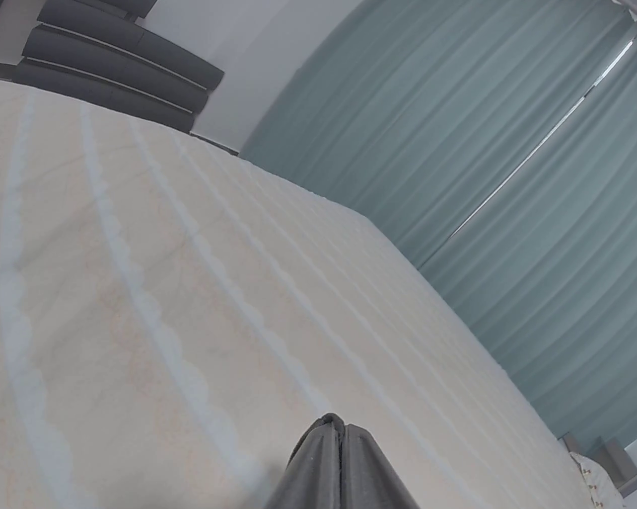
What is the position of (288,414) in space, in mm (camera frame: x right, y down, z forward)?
(-21, 100, 146)

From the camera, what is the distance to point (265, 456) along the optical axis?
0.114 metres

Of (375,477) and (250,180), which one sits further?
(250,180)

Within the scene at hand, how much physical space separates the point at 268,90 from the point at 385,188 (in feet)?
3.856

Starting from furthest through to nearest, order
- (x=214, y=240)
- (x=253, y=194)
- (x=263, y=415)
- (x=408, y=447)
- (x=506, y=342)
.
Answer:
(x=506, y=342) > (x=253, y=194) > (x=214, y=240) > (x=408, y=447) > (x=263, y=415)

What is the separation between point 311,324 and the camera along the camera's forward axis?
242mm

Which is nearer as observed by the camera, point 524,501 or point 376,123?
point 524,501

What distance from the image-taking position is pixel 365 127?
1534mm

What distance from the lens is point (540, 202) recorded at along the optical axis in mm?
1041

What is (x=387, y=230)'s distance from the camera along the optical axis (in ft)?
4.695

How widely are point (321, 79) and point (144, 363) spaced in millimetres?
2056

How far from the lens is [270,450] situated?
0.388 ft

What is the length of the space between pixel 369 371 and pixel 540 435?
811 millimetres

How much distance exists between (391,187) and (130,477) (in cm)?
152.5

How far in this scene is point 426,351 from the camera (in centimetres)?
38.9

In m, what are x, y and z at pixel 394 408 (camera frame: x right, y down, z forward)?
(0.072, 0.147, 0.216)

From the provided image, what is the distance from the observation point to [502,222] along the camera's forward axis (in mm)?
1137

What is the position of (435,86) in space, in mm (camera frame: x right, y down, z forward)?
(643, -998, 1313)

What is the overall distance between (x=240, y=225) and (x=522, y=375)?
1.498 metres

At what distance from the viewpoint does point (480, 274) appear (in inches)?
46.36

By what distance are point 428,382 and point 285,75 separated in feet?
7.026

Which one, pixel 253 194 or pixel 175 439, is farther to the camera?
pixel 253 194

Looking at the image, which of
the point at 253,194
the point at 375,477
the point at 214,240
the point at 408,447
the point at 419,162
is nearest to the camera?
the point at 375,477
